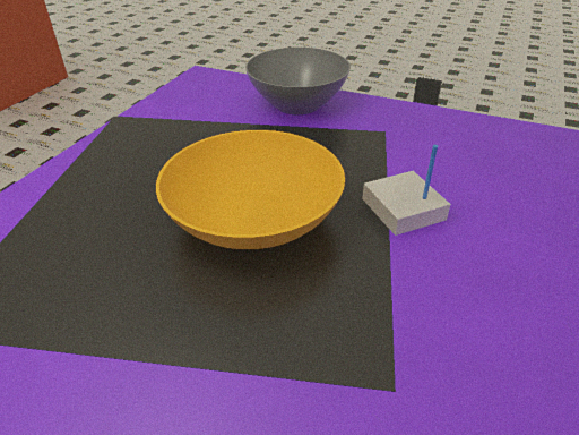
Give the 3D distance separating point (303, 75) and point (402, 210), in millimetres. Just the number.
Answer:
317
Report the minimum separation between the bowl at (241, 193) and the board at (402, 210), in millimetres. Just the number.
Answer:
36
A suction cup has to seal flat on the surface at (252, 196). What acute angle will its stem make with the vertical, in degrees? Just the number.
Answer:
1
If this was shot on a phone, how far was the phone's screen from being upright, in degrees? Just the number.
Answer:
39
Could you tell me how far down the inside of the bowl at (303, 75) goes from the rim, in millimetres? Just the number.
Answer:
51
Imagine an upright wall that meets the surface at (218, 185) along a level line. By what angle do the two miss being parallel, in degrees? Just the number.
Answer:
56
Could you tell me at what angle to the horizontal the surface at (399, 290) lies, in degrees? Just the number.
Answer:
0
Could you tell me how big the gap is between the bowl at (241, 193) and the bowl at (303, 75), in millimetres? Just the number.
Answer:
94
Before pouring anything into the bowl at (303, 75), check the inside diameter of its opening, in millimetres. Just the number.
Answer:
132
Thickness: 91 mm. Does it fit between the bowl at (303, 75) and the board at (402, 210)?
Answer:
Yes
